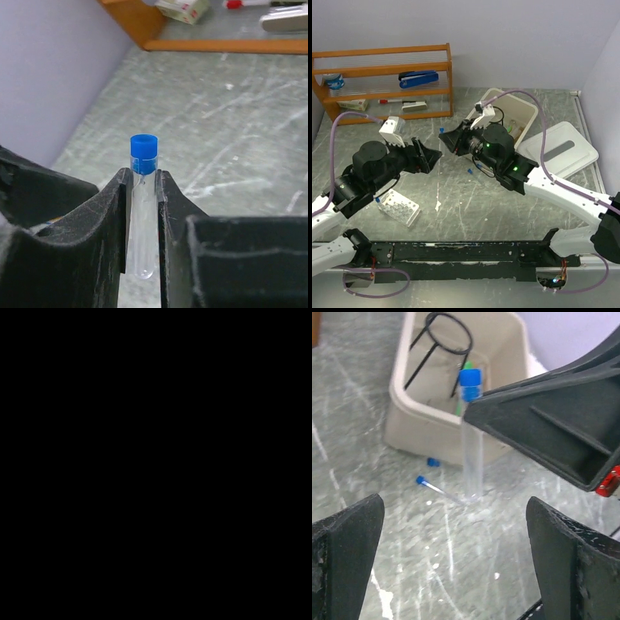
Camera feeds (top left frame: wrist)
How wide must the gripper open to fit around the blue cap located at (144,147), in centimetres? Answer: 1.2 centimetres
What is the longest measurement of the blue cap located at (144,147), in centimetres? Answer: 1.9 centimetres
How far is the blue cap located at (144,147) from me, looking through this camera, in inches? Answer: 5.4 inches
